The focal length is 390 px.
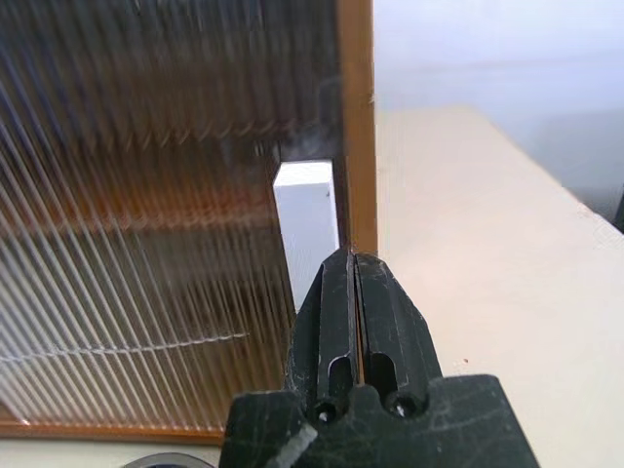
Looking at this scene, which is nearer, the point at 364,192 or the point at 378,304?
the point at 378,304

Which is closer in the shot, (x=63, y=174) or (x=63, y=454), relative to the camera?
(x=63, y=174)

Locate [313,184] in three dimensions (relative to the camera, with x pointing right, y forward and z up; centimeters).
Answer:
(0.2, 11.4, 1.5)

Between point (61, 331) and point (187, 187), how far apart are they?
119 mm

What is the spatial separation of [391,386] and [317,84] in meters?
0.095

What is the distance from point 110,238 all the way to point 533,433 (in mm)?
248

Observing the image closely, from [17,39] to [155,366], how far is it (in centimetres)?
15.4

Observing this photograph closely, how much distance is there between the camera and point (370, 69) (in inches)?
4.38

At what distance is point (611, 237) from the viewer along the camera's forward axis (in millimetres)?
379

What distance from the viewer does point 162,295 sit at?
0.166m

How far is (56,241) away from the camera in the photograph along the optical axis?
15.5 centimetres

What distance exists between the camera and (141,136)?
13.2cm

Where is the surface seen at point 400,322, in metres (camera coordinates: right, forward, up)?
(0.019, 0.076, -0.017)

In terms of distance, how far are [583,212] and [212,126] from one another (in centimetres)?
44.9

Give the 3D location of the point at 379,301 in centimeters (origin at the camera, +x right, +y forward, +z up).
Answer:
(1.5, 8.2, -1.4)

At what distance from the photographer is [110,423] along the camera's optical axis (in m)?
0.223

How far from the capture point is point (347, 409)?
61 mm

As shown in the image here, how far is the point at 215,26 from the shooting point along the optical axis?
4.52 inches

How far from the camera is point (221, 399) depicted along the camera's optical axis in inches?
7.40

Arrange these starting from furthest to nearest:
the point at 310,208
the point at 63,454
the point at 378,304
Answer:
the point at 63,454 > the point at 310,208 > the point at 378,304

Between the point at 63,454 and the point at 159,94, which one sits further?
the point at 63,454

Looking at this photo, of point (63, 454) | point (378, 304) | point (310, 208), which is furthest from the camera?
point (63, 454)

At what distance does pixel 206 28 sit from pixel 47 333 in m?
0.177
